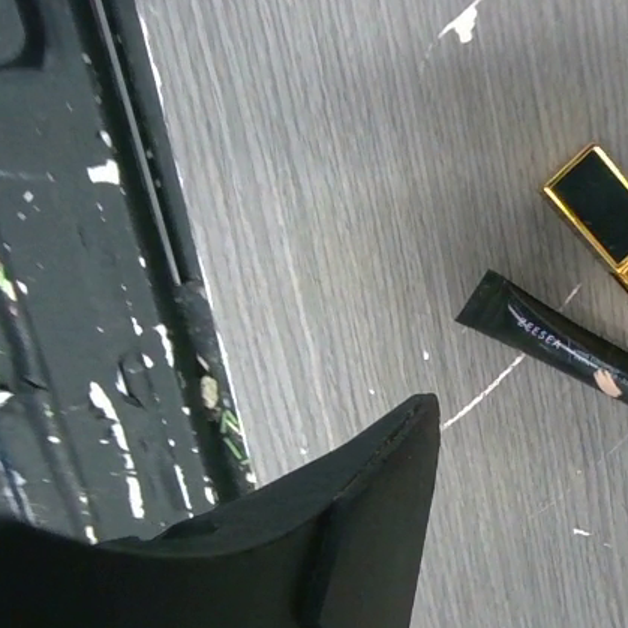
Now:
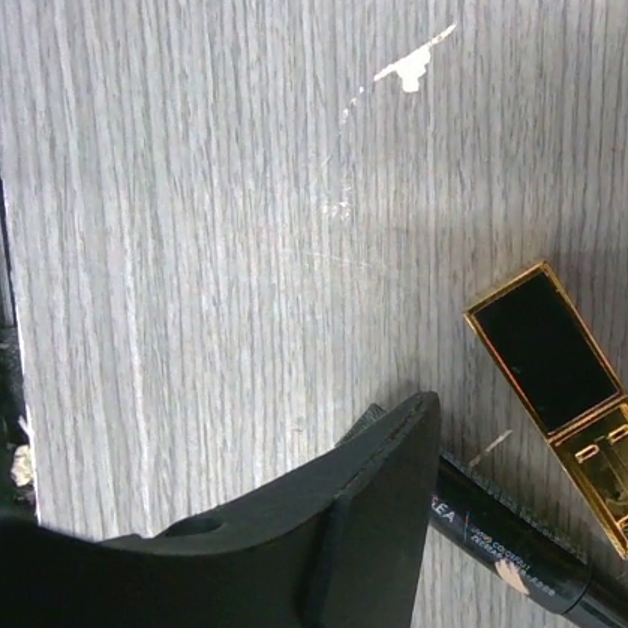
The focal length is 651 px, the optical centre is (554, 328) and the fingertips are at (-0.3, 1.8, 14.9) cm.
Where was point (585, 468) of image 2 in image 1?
out of view
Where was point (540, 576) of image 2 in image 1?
[627, 377]
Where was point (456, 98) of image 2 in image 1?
[500, 40]
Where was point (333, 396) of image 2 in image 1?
[446, 282]
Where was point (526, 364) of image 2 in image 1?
[592, 218]
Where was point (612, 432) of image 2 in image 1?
out of view
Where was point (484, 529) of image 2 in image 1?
[582, 348]
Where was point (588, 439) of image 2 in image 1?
out of view
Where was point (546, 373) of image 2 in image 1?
[607, 223]
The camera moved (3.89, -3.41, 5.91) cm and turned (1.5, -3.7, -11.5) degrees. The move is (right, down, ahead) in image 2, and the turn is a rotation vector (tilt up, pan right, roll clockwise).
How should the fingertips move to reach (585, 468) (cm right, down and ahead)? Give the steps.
In image 1: out of view, so can't triangulate
Depth ≈ 15.7 cm
Right of the camera = (x - centre x) × depth / focal length = (585 - 554) × 15.7 / 651 = 0.7 cm
Down from the camera = (y - centre y) × depth / focal length = (468 - 328) × 15.7 / 651 = 3.4 cm
Offset = (right, down, depth) - fingertips = (0.7, 3.4, 15.7) - (-0.3, 1.8, 14.9) = (1.0, 1.6, 0.8) cm
Between the fingers? maybe
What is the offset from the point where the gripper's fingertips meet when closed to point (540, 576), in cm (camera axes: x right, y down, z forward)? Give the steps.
In image 1: (627, 377)
Lens distortion: small
Corrected for the turn = (627, 377) rotated by (-1.5, 3.7, 11.5) degrees = (657, 413)
Parallax in y = 413 - 576 = -163 px
Pixels from centre = 413 - 328 = 85 px
Depth = (focal length × move down - pixels from centre × move ahead) / parallax = (651 × (-3.41) - 85 × 5.91) / (-163) = (-2219.91 - 502.35) / (-163) = -2722.26 / (-163) = 16.7 cm
Right of the camera = (x - centre x) × depth / focal length = (540 - 554) × 16.7 / 651 = -0.4 cm
Down from the camera = (y - centre y) × depth / focal length = (576 - 328) × 16.7 / 651 = 6.4 cm
Offset = (right, down, depth) - fingertips = (-0.4, 6.4, 16.7) - (-0.3, 1.8, 14.9) = (-0.1, 4.6, 1.8) cm
Between the fingers? no
